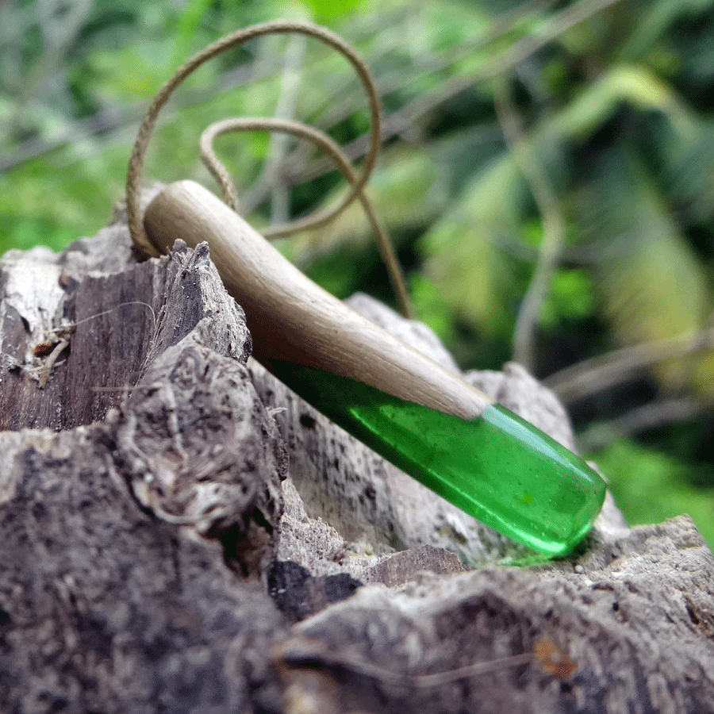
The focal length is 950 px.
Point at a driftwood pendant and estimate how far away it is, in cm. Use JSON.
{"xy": [388, 387], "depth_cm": 9.8}
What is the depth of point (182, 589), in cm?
7.3
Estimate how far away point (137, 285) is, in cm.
10.6
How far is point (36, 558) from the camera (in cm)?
7.5
